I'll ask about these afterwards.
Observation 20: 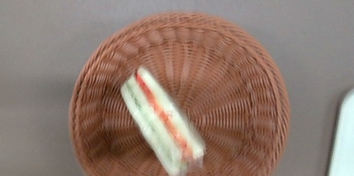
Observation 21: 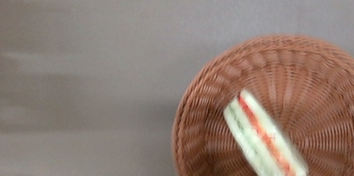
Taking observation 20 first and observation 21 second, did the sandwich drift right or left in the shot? right
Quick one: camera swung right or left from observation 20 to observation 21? left
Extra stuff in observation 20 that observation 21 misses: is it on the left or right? right
